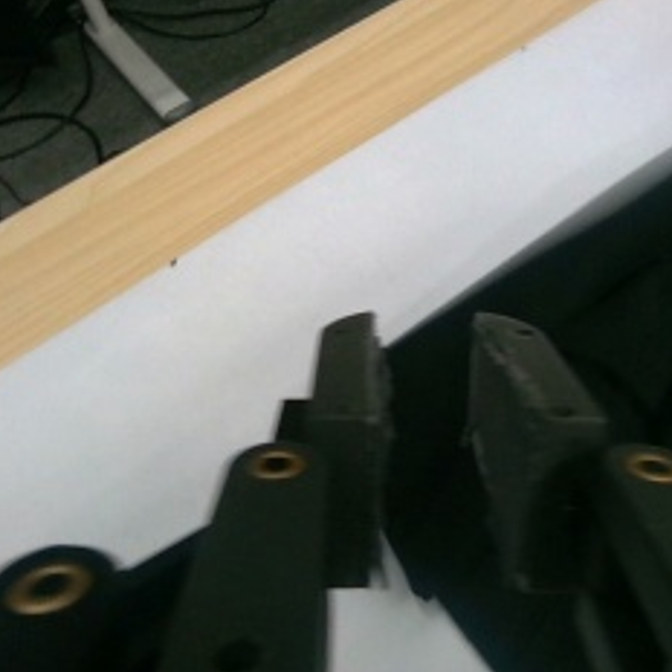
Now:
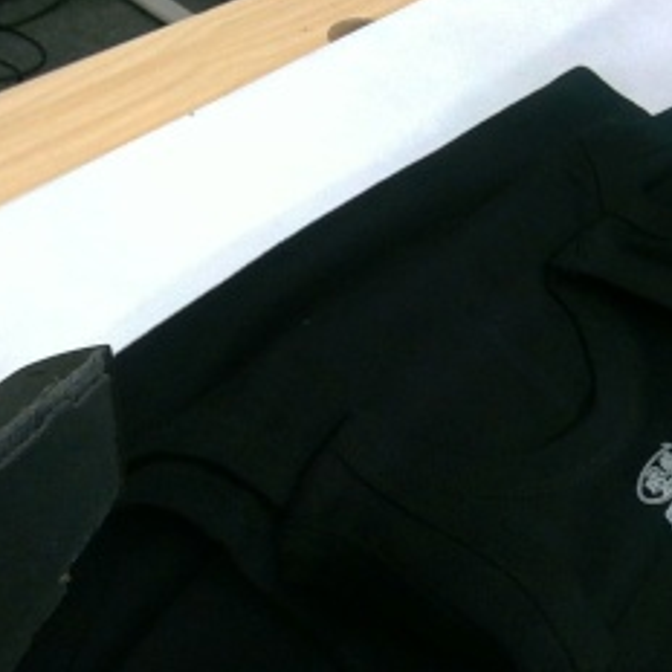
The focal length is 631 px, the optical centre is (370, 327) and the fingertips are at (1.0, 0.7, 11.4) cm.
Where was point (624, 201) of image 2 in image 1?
out of view
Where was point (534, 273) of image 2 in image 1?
out of view
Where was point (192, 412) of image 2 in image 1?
[582, 325]
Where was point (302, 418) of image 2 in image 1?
[671, 337]
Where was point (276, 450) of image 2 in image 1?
[651, 362]
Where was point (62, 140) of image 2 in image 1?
[399, 75]
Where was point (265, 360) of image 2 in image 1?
[638, 284]
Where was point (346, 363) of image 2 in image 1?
out of view
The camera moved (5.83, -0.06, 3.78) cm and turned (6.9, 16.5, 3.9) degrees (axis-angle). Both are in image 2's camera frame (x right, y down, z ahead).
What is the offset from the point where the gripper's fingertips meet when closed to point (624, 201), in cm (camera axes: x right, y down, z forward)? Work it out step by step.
Match in image 1: out of view, so can't triangulate
Depth ≈ 28.1 cm
Right of the camera = (x - centre x) × depth / focal length = (624 - 370) × 28.1 / 631 = 11.3 cm
Down from the camera = (y - centre y) × depth / focal length = (201 - 327) × 28.1 / 631 = -5.6 cm
Offset = (right, down, depth) - fingertips = (11.3, -5.6, 28.1) - (1.0, 0.7, 11.4) = (10.3, -6.3, 16.7) cm
Is that point where the fingertips would close? no
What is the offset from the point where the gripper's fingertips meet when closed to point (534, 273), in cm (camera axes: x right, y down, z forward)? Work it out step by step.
Match in image 1: out of view, so can't triangulate
Depth ≈ 25.7 cm
Right of the camera = (x - centre x) × depth / focal length = (534 - 370) × 25.7 / 631 = 6.7 cm
Down from the camera = (y - centre y) × depth / focal length = (273 - 327) × 25.7 / 631 = -2.2 cm
Offset = (right, down, depth) - fingertips = (6.7, -2.2, 25.7) - (1.0, 0.7, 11.4) = (5.7, -2.9, 14.3) cm
Is that point where the fingertips would close? no
